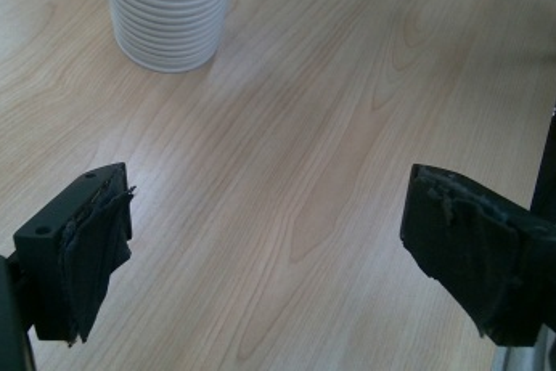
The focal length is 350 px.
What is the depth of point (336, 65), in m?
0.257
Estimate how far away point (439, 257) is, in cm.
8.7
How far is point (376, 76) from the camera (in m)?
0.260
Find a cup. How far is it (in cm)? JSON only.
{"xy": [166, 16], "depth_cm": 18.8}
